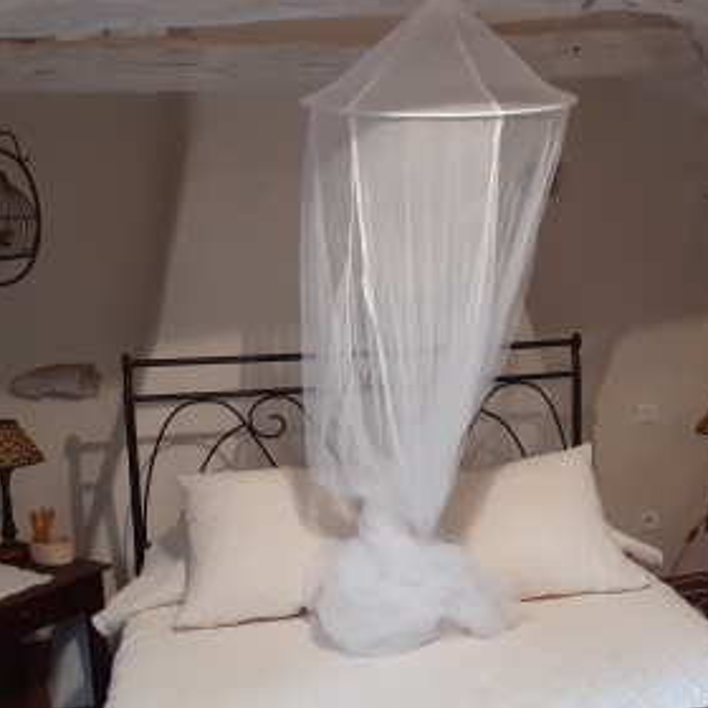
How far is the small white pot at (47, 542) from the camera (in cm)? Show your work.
Edges: (52, 508), (52, 566)
True size ~ 19.3 cm
Size in pixels = 566 - 508 = 58 px
Focal length ~ 1020 px
Depth = focal length * true size / size in pixels = 1020 * 19.3 / 58 = 339.4 cm
